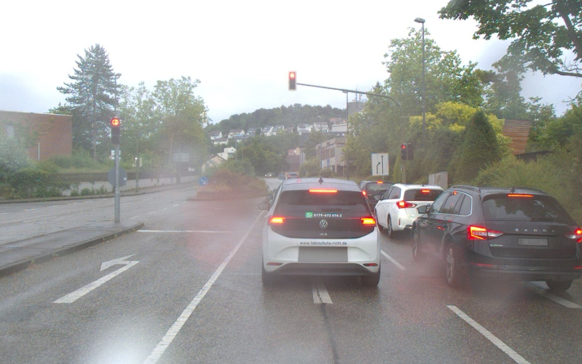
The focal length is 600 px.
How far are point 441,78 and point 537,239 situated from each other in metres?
51.9

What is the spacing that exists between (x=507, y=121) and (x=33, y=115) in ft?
195

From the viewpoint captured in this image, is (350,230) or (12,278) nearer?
(350,230)

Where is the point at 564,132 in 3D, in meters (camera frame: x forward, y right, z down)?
(25.48, 11.84, -2.04)

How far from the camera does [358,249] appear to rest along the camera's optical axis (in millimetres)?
8300

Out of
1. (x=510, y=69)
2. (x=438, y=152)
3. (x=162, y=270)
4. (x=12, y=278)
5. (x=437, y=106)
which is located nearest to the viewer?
(x=12, y=278)

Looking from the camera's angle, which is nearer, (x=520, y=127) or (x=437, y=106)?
(x=437, y=106)

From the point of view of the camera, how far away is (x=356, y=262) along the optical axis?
8.29 metres

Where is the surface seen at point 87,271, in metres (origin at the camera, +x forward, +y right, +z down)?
(10.15, -3.43, 1.44)

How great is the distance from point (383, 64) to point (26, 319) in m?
54.9

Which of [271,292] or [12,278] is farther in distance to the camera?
[12,278]

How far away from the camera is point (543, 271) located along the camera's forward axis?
7.77 metres

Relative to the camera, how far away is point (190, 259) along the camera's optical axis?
38.5 feet

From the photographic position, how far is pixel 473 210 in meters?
8.24

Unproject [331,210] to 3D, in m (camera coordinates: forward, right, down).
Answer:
(8.34, 0.56, 0.37)

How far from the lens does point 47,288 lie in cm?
844

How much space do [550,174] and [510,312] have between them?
55.8ft

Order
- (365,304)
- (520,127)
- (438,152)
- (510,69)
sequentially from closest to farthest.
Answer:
1. (365,304)
2. (510,69)
3. (438,152)
4. (520,127)

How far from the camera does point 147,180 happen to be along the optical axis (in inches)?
2553

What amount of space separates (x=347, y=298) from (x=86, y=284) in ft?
12.5

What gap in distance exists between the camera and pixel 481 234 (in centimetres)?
827

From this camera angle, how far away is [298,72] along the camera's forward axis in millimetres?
31837

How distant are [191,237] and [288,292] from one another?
7.99m
